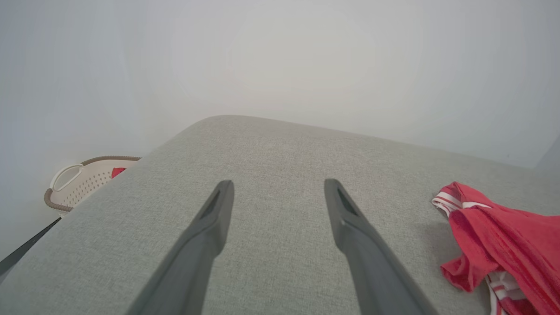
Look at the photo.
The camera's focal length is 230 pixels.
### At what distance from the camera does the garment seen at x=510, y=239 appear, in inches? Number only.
7.8

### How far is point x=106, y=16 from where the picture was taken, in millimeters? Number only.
639

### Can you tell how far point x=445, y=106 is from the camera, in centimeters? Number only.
64.1

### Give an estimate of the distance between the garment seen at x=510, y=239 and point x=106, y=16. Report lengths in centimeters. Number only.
98.3

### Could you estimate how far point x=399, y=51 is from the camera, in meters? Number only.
0.585

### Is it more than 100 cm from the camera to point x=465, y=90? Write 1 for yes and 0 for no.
0

